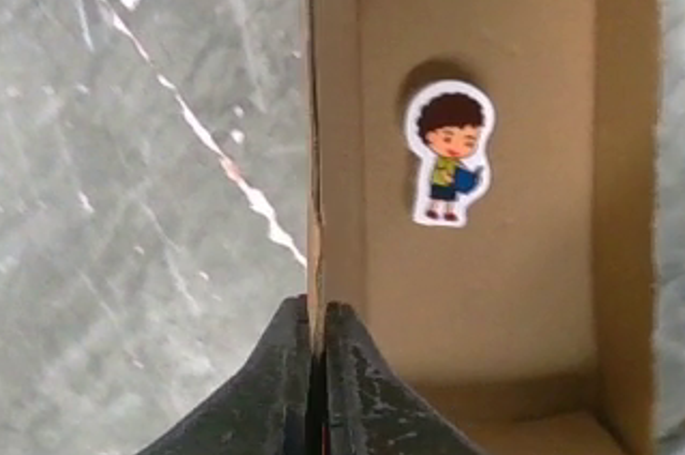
How much does the small cartoon sticker measure along its longest side? Answer: approximately 0.050 m
Planning a pinch grasp on the small cartoon sticker: how wide is it? Answer: approximately 0.025 m
Please tell me the depth of the small cartoon sticker as seen from the camera. Answer: approximately 0.290 m
